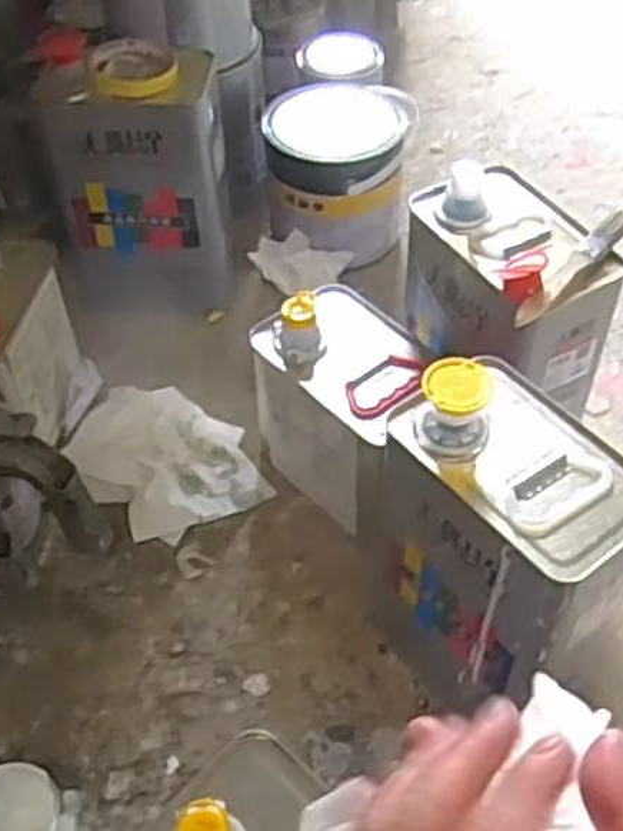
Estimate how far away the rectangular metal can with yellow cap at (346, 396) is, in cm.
86.4
